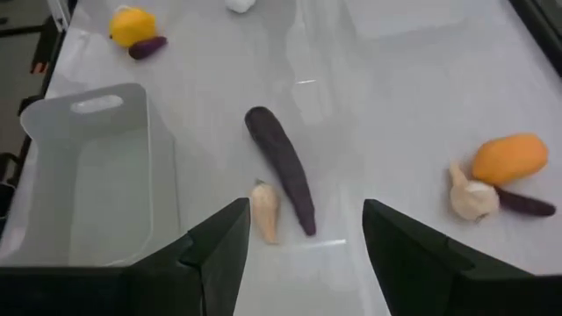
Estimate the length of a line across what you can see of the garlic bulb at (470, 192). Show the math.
Real span ~ 3.9 cm
Edge pixels: (457, 213), (478, 181)
Apparent span = sqrt((478 - 457)**2 + (213 - 181)**2) = 38 px
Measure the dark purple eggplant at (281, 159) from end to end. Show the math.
Real span ~ 14.7 cm
Edge pixels: (253, 107), (313, 216)
Apparent span = sqrt((313 - 253)**2 + (216 - 107)**2) = 124 px
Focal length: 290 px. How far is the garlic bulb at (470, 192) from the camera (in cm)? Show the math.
Distance from the camera = focal length * real span / apparent span = 290 * 3.9 / 38 = 29.8 cm
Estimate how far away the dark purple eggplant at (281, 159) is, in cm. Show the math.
Distance from the camera = focal length * real span / apparent span = 290 * 14.7 / 124 = 34.4 cm
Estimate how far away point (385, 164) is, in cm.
34.4
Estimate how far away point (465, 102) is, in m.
0.372
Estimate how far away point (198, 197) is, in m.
0.342
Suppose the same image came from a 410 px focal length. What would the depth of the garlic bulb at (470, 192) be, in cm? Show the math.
Distance from the camera = focal length * real span / apparent span = 410 * 3.9 / 38 = 42.1 cm
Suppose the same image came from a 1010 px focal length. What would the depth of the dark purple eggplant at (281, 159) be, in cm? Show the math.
Distance from the camera = focal length * real span / apparent span = 1010 * 14.7 / 124 = 119.7 cm
